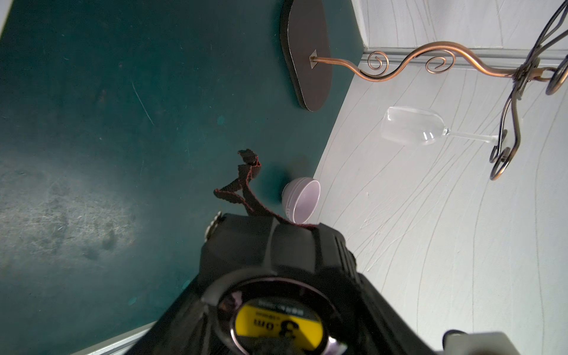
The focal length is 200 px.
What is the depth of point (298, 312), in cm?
6.8
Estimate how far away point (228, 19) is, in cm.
26.6
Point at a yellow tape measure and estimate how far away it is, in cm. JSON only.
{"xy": [293, 322], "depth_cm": 6.7}
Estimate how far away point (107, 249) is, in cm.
24.5
